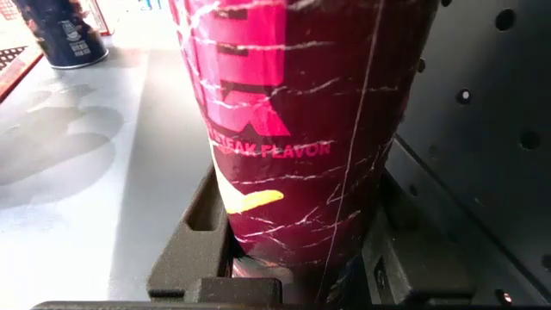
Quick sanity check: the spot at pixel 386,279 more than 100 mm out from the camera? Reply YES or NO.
NO

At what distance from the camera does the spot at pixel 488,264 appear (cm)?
Roughly 10.2 cm

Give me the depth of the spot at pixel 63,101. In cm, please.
Roughly 28.9 cm

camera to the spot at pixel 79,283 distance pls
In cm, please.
Roughly 15.1 cm

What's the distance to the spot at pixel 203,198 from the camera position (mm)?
Roughly 93 mm

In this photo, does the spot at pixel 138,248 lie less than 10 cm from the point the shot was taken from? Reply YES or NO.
NO

